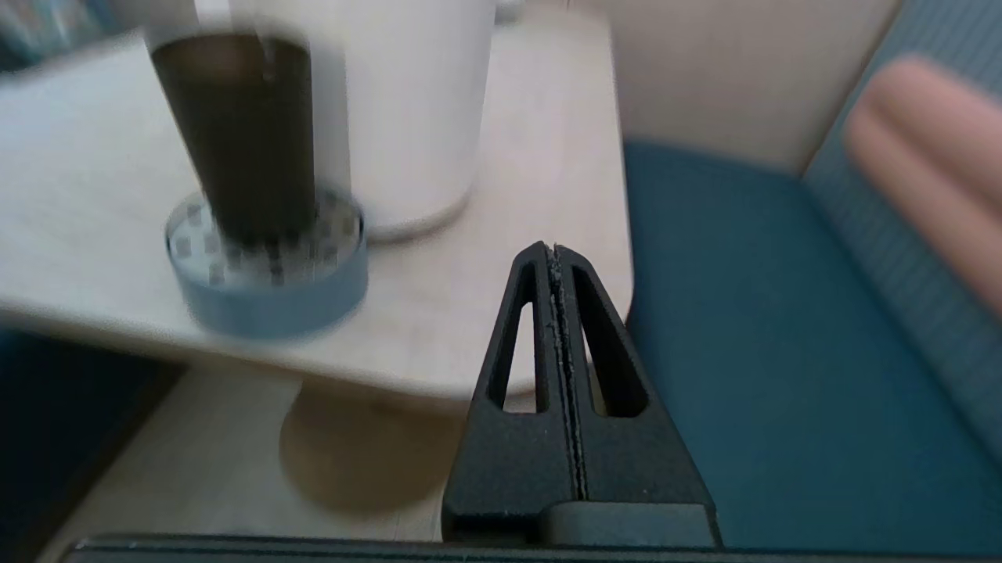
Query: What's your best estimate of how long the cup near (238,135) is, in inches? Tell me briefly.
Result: Measured end to end, the cup near (238,135) is approximately 4.9 inches.
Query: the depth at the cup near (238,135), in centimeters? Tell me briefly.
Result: In camera coordinates, the cup near (238,135) has a depth of 26.5 centimeters.
